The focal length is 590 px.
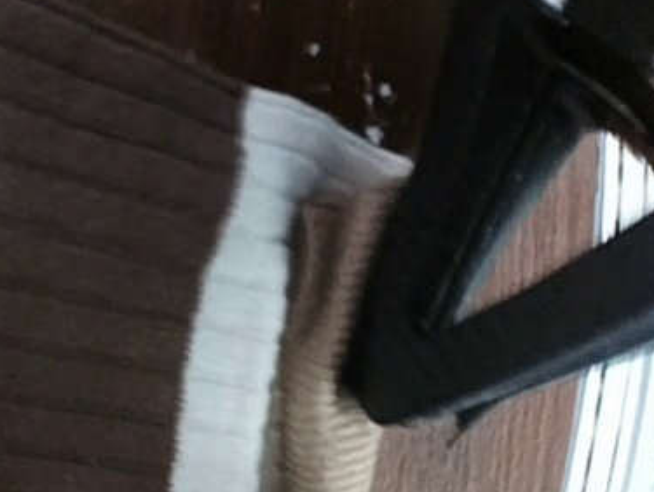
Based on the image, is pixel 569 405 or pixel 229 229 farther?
pixel 569 405

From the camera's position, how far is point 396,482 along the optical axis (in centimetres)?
11.6

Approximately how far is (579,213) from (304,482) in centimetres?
12.0

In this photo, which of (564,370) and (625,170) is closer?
(564,370)

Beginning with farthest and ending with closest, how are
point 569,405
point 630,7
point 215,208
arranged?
point 569,405 → point 215,208 → point 630,7

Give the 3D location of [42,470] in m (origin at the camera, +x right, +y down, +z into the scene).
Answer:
(-0.037, 0.029, 0.066)

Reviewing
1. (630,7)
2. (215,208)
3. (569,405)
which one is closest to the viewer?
(630,7)

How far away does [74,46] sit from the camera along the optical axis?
67 mm

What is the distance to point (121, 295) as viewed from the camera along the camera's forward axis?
7.4 cm

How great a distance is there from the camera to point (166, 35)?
7.5 cm

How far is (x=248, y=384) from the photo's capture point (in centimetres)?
8.6

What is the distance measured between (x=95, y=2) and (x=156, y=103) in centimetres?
1.6

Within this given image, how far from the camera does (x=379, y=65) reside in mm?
103

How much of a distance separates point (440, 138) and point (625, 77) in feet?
0.091

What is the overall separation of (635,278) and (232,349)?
2.18 inches

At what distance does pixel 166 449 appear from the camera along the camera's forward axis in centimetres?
7.8

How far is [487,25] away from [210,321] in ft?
0.187

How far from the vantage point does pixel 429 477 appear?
124 mm

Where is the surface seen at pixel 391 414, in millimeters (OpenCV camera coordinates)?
(9, 24, 83)

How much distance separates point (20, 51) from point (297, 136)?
0.044 metres

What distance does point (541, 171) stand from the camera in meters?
0.091

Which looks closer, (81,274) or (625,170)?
(81,274)

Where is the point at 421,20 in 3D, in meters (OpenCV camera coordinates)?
(0.018, -0.045, 0.110)
